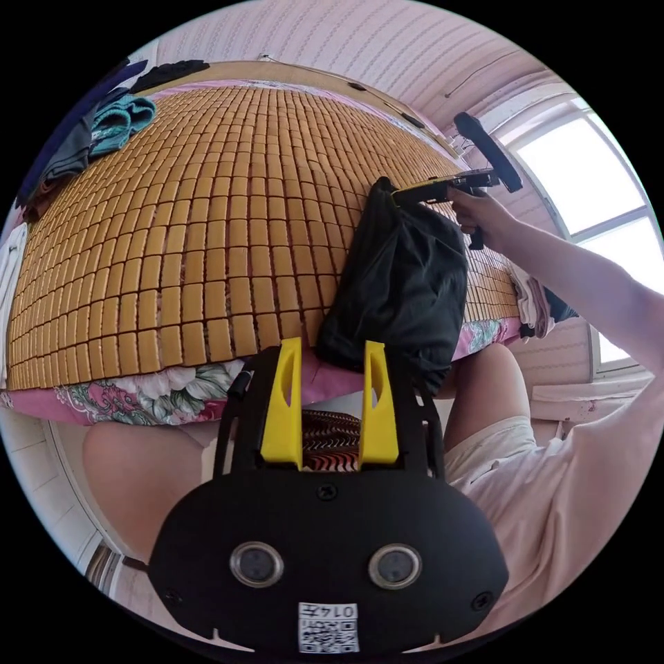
Taking depth into account, what's the distance between the spot at (346,218) and the spot at (317,214)? Answer: about 4.8 centimetres
If I drew a straight line from the spot at (171,386) to the spot at (214,198), how long would it be? Answer: about 23.4 centimetres
What distance is the spot at (324,239) from the camera at? Answer: about 24.2 centimetres
Compute the depth of the spot at (328,215) in camera coordinates. Answer: about 25.2 centimetres
Quick one: the spot at (346,218) or the spot at (169,324), which is farther out from the camera? Answer: the spot at (346,218)
